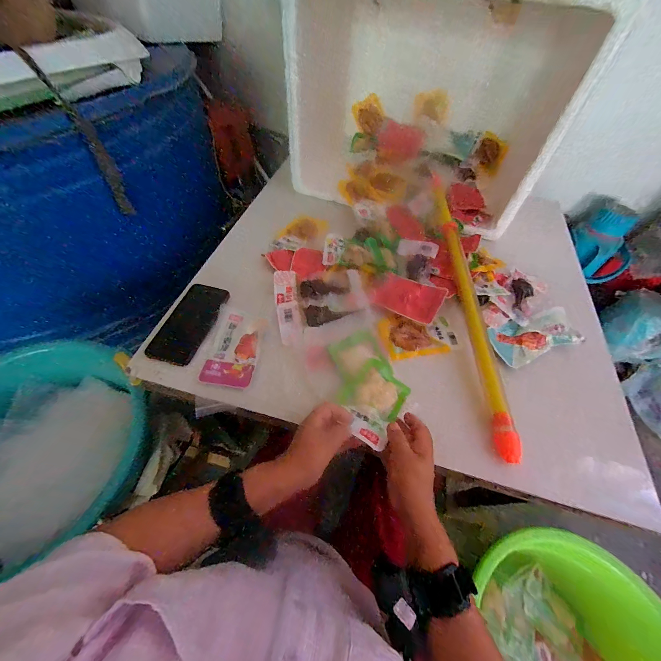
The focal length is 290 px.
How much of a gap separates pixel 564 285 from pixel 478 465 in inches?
19.56

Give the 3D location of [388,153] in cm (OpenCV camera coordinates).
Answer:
(16.0, -48.7, 78.8)

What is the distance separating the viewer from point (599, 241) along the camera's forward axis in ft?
3.181

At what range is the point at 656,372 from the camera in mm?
955

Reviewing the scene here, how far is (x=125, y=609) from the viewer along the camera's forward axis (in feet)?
0.665

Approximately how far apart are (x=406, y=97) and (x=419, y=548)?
980mm

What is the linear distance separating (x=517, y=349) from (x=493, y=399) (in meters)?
0.129

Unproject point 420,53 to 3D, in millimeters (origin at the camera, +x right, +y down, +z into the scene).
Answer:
(221, -681, 704)

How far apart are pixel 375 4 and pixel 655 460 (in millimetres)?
1575

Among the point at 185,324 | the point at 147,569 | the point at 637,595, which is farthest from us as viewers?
the point at 637,595

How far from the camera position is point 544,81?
66.8 cm

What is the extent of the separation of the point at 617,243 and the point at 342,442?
116.3 centimetres

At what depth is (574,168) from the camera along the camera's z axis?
954 mm

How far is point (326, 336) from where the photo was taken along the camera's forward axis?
498mm

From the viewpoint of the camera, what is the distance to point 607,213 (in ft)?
3.089

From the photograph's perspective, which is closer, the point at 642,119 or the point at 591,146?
the point at 642,119

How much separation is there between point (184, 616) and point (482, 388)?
43.7cm

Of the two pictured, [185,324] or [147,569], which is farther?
[185,324]

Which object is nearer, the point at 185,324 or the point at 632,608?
the point at 185,324

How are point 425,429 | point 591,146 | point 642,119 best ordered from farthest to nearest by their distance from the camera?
point 591,146
point 642,119
point 425,429

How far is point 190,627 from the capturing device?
196mm

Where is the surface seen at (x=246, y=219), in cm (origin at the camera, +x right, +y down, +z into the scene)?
(-20.2, -26.7, 68.6)

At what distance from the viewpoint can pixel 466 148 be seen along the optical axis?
79.4 cm
